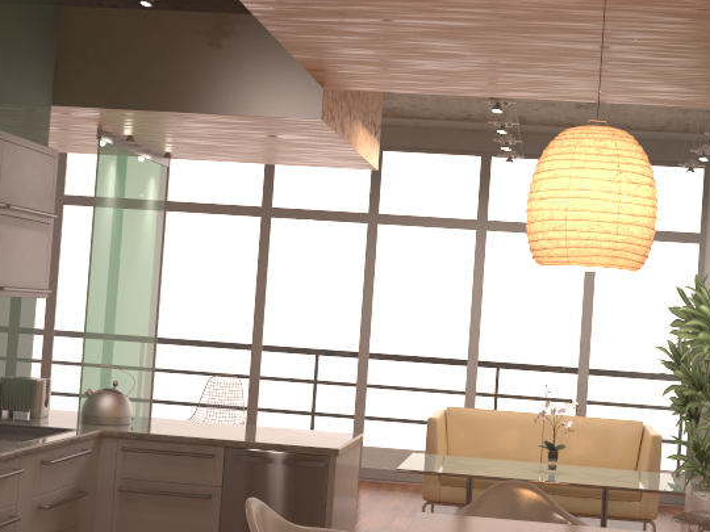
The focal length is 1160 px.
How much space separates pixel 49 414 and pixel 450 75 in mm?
2834

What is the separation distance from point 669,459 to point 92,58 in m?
6.35

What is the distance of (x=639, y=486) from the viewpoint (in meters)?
7.39

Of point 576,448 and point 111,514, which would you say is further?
point 576,448

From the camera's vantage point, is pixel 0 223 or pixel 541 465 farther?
pixel 541 465

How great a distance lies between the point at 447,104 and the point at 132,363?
355 centimetres

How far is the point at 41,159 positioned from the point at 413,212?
17.9ft

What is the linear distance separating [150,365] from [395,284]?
286cm

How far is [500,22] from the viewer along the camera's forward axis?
4.74 meters

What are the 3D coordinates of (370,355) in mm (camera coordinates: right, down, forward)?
(144, 835, 10826)

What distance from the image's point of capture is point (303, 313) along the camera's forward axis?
10.9 m

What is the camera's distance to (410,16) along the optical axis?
4757 mm

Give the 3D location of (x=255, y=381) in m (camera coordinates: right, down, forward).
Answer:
(-0.93, 1.09, 10.99)

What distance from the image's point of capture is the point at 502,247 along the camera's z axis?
10669 millimetres

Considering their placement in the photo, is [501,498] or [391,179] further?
[391,179]

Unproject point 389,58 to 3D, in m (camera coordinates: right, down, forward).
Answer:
(0.17, -0.99, 5.58)

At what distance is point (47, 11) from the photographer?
663cm

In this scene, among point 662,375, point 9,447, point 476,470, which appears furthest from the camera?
point 662,375

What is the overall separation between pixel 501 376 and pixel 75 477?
5695 millimetres

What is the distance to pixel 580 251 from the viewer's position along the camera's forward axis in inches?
137

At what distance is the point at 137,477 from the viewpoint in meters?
5.82

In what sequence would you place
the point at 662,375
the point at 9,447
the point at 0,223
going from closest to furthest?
the point at 9,447 → the point at 0,223 → the point at 662,375

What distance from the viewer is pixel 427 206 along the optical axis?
10.8m
